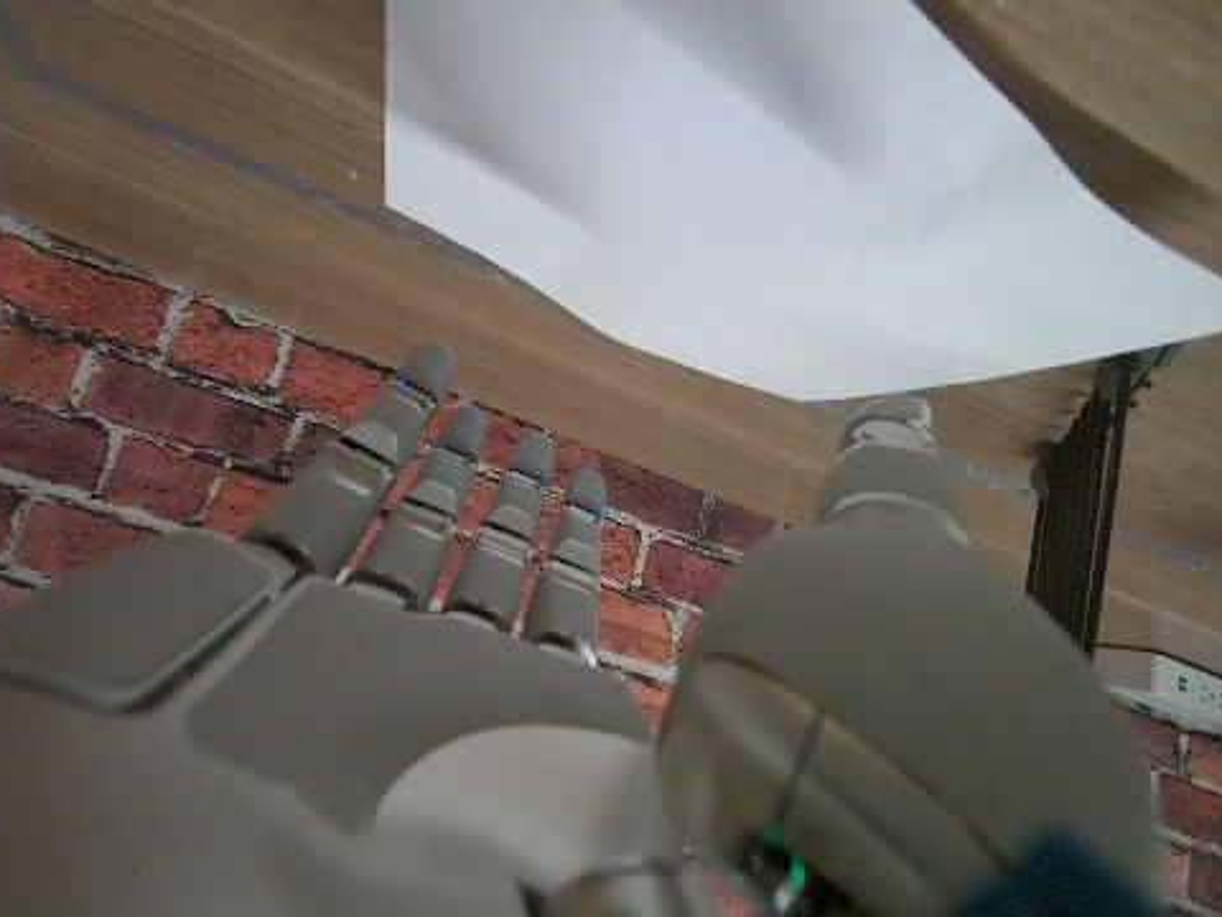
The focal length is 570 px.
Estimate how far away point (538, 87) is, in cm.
21.2
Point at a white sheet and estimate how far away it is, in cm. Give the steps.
Location: (752, 174)
Edges: (388, 199), (1095, 199)
Apparent size = 1095 - 388 = 707 px
Real size ≈ 29.4 cm
Depth = focal length · real size / apparent size = 570 · 29.4 / 707 = 23.7 cm
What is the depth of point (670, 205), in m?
0.24
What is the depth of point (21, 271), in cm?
52.8
